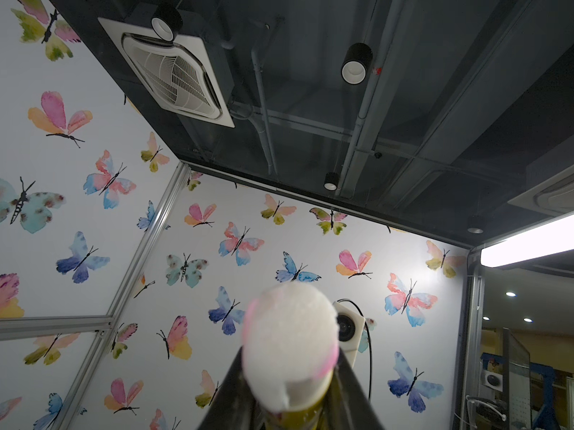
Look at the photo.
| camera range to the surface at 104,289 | 73.3 cm |
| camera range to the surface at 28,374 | 58.5 cm |
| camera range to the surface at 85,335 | 70.9 cm |
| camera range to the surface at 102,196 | 65.5 cm |
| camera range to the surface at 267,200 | 87.1 cm |
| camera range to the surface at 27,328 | 54.8 cm |
